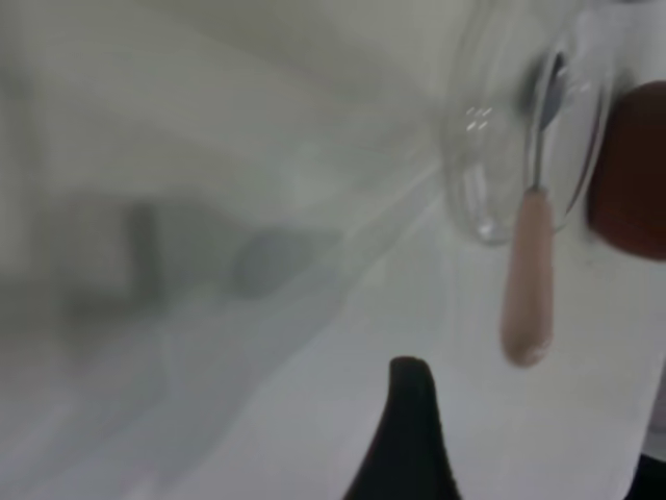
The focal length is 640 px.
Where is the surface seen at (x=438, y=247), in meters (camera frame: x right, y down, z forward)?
(0.035, -0.004, 0.227)

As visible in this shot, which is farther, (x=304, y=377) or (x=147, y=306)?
(x=304, y=377)

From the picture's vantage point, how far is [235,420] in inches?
6.32

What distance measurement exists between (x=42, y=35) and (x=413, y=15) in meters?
0.109

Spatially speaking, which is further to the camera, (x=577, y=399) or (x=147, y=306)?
(x=577, y=399)

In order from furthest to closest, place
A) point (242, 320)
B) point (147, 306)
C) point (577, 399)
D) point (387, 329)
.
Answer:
point (577, 399)
point (387, 329)
point (242, 320)
point (147, 306)

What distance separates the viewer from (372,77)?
0.172m

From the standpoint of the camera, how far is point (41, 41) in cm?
10.2

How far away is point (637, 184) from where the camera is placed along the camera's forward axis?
30.6cm

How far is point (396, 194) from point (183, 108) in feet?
0.282

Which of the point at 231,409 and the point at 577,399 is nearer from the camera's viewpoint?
the point at 231,409

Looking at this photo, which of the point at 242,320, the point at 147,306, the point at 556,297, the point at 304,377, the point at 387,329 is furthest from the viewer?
the point at 556,297

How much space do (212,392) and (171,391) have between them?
0.52 inches

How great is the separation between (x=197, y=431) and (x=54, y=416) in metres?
0.038

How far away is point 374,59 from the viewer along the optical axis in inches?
6.75

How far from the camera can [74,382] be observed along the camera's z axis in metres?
0.121

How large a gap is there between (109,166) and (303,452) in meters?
0.108

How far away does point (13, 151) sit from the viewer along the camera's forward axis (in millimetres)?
102

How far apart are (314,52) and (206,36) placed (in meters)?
0.033

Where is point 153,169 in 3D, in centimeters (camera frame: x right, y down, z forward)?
(-3.6, -1.7, 12.4)

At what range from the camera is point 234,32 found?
0.132 m

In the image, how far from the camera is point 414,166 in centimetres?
20.1

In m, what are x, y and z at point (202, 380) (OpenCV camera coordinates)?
(-0.032, 0.028, 0.148)
